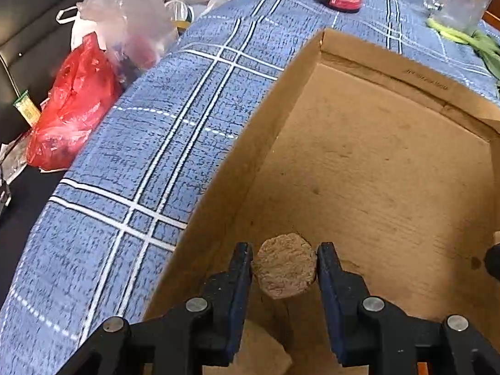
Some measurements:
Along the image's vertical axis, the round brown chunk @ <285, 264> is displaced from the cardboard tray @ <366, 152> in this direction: down.
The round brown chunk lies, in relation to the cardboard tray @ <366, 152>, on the left side of it in the image.
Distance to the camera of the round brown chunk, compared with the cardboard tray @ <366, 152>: closer.
